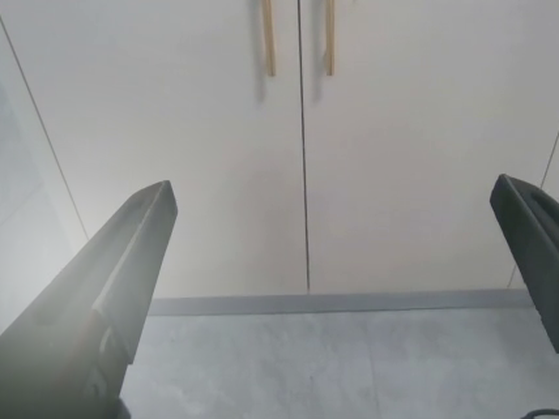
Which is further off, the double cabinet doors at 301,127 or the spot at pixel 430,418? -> Comparing the spot at pixel 430,418 and the double cabinet doors at 301,127, the more distant object is the spot at pixel 430,418.
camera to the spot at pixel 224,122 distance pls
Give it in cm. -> Judging by eye, the spot at pixel 224,122 is 66.6 cm from the camera.
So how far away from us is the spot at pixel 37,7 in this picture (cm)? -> Looking through the camera, the spot at pixel 37,7 is about 57.2 cm away.
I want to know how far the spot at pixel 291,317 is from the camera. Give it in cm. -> The depth of the spot at pixel 291,317 is 96.0 cm.
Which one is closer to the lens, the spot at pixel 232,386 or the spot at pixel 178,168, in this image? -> Comparing how far the spot at pixel 232,386 and the spot at pixel 178,168 are from the camera, the nearer is the spot at pixel 178,168.
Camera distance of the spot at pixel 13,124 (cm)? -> The camera is separated from the spot at pixel 13,124 by 65.5 cm.
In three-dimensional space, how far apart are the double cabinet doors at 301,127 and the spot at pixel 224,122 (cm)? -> Taking depth into account, the double cabinet doors at 301,127 and the spot at pixel 224,122 are 12.0 cm apart.
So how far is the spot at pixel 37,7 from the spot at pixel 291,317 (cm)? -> Taking depth into account, the spot at pixel 37,7 and the spot at pixel 291,317 are 72.9 cm apart.
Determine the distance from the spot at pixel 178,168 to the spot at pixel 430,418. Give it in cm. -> The spot at pixel 178,168 and the spot at pixel 430,418 sit about 64.9 cm from each other.
